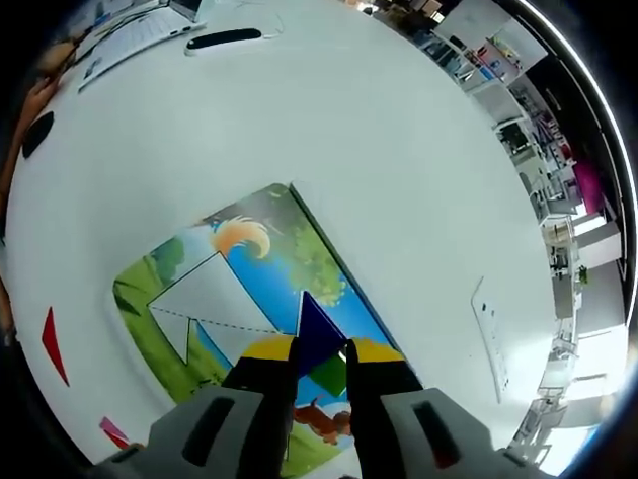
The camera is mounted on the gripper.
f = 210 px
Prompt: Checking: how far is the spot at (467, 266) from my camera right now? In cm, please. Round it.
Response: 23 cm

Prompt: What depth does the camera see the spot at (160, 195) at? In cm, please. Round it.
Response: 13 cm

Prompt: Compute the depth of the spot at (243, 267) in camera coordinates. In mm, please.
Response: 126 mm

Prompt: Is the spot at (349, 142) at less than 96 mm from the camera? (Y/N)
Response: N

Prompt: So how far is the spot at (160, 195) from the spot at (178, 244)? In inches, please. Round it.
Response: 2 in

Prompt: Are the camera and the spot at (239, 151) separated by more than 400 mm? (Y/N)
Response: N

